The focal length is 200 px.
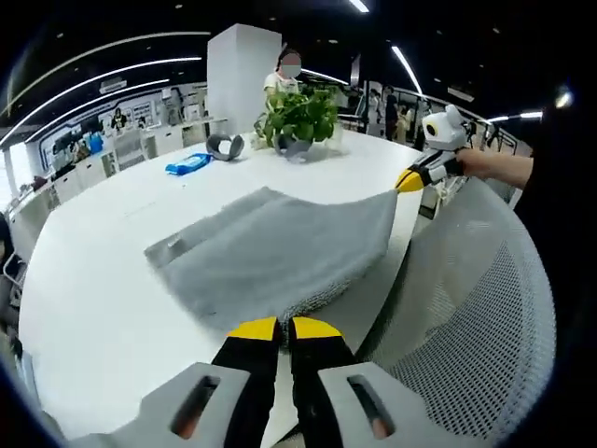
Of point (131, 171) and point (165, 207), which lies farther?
point (131, 171)

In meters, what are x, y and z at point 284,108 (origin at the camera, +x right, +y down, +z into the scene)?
(-0.030, -0.497, 0.726)

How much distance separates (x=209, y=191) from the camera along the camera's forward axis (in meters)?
0.507

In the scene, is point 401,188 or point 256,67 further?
point 256,67

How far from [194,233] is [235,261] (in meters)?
0.118

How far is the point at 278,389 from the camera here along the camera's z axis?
0.509 ft

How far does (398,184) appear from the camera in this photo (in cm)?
30.8

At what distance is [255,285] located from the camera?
0.257 meters

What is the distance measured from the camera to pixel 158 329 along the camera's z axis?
19.0 cm

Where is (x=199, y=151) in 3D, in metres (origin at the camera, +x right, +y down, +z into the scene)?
(-0.477, -0.387, 0.884)

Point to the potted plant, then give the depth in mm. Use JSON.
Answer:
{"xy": [298, 117], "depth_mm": 713}

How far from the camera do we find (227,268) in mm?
274

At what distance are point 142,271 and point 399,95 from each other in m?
6.091

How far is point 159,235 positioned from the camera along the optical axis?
34.4 centimetres

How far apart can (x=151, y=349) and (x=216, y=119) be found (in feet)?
11.177

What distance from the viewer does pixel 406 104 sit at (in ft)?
12.957

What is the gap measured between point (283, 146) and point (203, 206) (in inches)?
19.20

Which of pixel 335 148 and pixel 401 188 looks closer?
pixel 401 188
